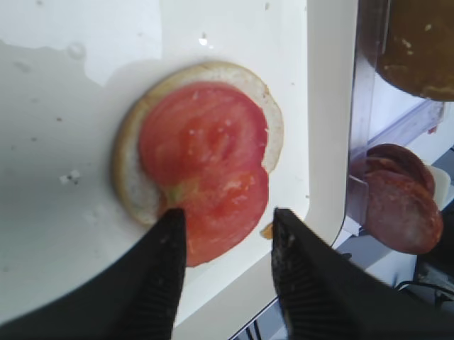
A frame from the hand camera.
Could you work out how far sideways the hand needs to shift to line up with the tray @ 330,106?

right: 5.9cm

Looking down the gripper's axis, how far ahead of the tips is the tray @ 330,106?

9.4cm

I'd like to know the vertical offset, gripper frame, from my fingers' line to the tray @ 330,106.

up: 2.2cm

